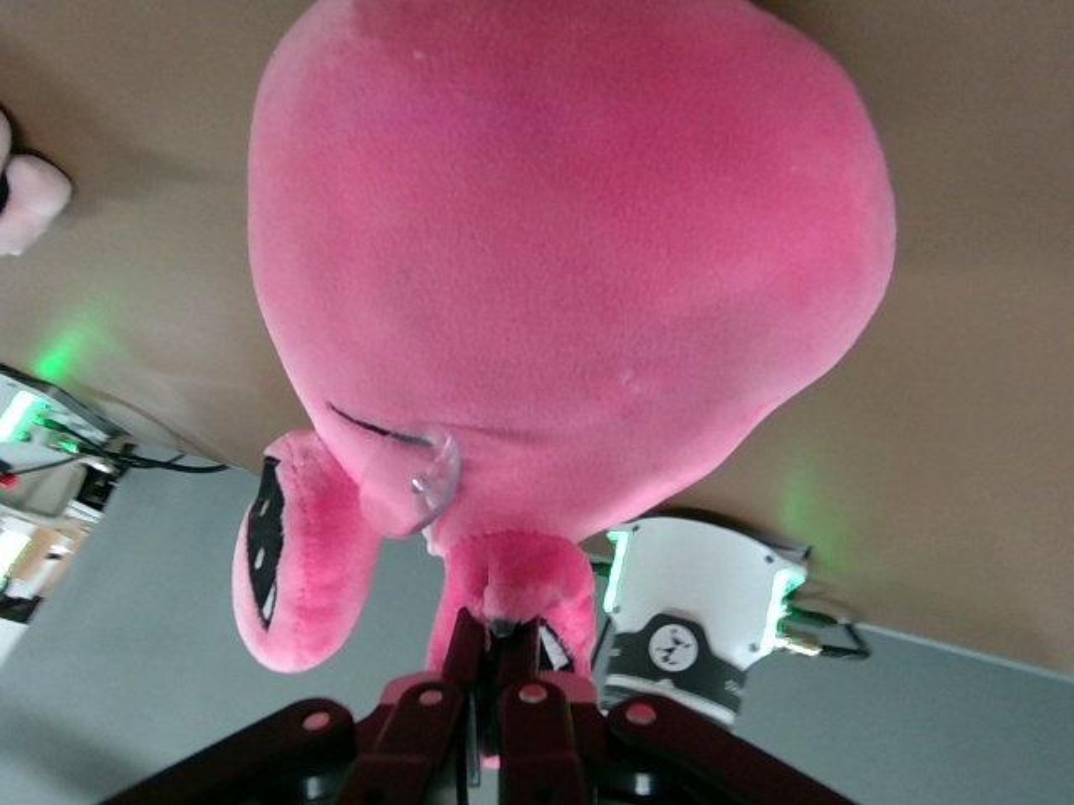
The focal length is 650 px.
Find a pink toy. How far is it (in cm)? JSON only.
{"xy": [571, 285], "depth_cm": 13.9}
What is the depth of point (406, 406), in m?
0.151
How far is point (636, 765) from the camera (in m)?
0.104
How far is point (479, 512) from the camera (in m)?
0.157
